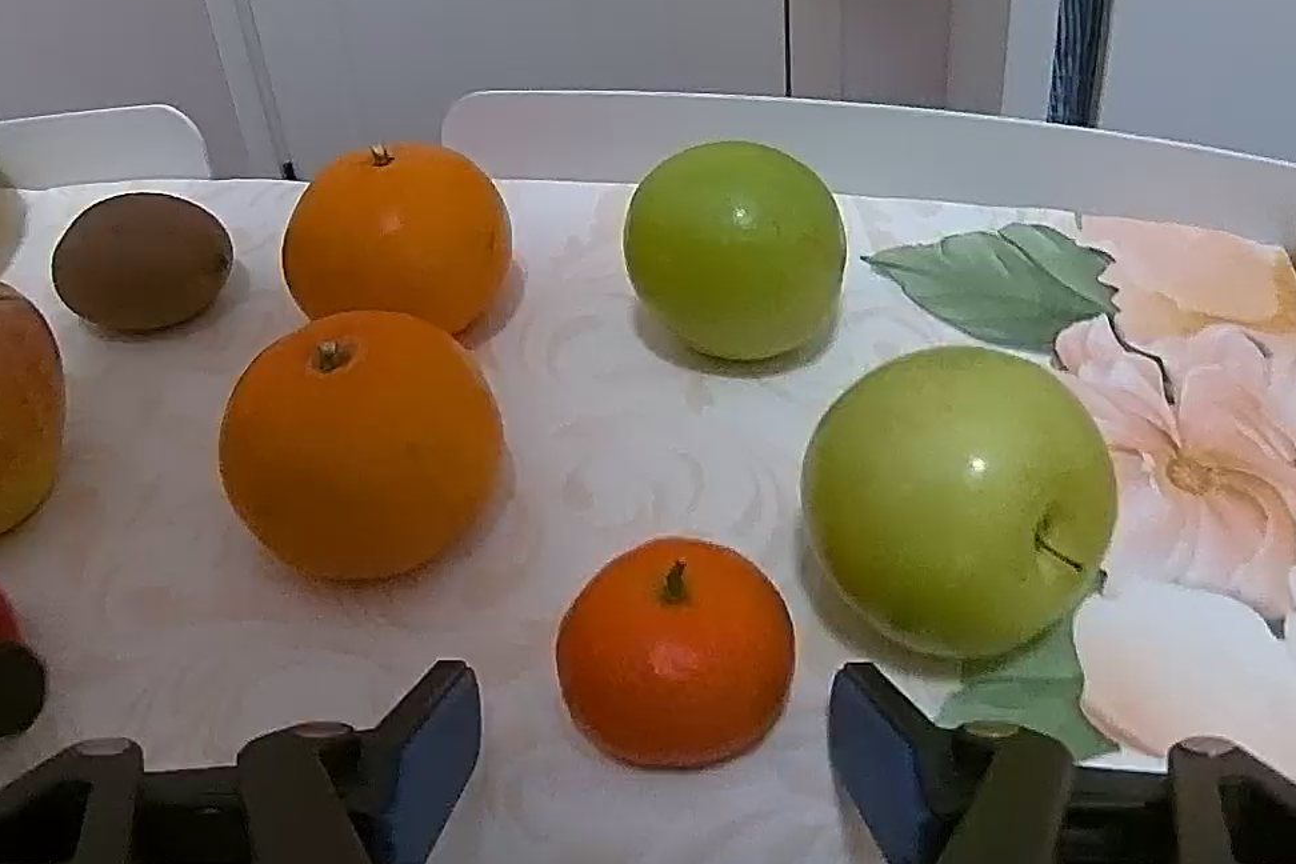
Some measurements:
Seen from the camera, the green fruit located at x=735, y=232 lies at a depth of 21.3 centimetres.
For the green fruit located at x=735, y=232, the width is 5.1 centimetres.
